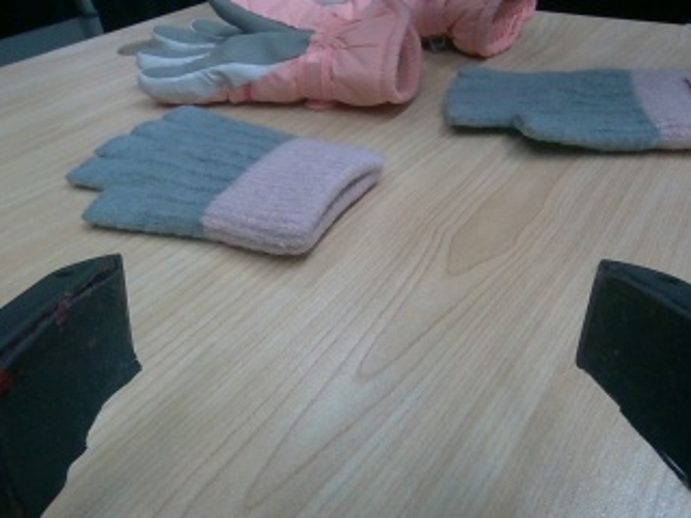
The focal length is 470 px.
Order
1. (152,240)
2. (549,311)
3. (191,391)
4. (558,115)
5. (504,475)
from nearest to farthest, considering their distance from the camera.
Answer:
(504,475)
(191,391)
(549,311)
(152,240)
(558,115)

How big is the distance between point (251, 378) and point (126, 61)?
1.245 feet

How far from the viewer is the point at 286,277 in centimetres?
18.6

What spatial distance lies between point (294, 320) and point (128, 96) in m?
0.273

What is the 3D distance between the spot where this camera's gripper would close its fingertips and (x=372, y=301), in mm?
62

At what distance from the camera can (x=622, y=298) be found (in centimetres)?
8.3

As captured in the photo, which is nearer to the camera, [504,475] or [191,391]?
[504,475]

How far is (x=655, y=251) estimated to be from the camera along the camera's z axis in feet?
0.629

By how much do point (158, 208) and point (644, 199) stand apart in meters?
0.219

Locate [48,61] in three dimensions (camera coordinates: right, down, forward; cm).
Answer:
(-28.3, -18.9, 42.5)

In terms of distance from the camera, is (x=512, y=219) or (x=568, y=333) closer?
(x=568, y=333)

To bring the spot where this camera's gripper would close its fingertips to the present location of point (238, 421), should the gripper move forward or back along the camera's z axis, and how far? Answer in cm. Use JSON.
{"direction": "forward", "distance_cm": 2.5}

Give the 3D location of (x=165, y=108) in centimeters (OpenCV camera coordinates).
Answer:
(-12.8, -10.6, 32.2)

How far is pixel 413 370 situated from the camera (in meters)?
0.152

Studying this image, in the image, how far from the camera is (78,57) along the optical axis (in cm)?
43.0

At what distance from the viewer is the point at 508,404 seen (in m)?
0.142

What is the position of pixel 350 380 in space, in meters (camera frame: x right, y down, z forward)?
(0.001, 0.039, 0.149)

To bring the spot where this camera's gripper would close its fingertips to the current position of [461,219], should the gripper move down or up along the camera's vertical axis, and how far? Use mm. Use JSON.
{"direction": "up", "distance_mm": 25}

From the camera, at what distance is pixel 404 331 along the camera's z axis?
0.164 metres

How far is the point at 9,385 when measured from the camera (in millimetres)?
57

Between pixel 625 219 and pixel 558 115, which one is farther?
pixel 558 115

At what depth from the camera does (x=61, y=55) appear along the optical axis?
43.8 cm

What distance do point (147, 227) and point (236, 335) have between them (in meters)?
0.080

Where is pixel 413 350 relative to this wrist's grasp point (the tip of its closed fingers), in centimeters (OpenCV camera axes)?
(2.1, 2.3, 4.4)

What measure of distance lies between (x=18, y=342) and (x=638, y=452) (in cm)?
14.7

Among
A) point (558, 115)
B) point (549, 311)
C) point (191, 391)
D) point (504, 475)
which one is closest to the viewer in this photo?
point (504, 475)

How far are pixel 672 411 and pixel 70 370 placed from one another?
93 mm
